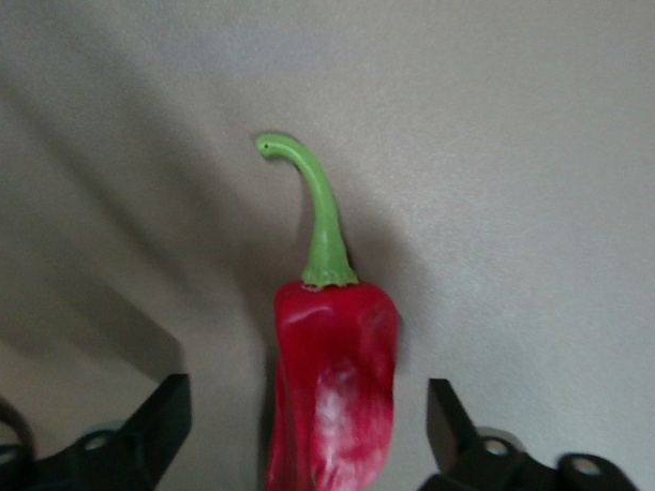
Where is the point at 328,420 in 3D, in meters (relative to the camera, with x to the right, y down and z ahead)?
(0.000, 0.051, 0.120)

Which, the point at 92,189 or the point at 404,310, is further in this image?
the point at 404,310

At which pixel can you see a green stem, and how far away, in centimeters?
[318,204], 12.5 centimeters

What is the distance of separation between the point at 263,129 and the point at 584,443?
18.6 centimetres

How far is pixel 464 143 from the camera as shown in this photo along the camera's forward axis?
0.132 meters

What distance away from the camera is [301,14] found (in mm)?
117

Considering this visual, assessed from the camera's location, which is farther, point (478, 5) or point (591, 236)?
point (591, 236)

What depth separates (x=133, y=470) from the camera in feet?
0.291

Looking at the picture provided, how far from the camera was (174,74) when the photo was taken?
0.393 ft

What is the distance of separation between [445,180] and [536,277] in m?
0.052

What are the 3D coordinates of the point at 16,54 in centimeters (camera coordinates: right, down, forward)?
(-8.6, -5.3, 11.6)

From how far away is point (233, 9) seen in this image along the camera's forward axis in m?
0.115

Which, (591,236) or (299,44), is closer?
(299,44)

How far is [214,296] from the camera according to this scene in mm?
142

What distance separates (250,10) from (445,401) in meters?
0.131

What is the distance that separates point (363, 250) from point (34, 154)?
4.13 inches

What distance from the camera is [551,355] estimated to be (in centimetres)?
16.1

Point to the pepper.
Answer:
(339, 397)

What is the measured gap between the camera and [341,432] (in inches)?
4.77
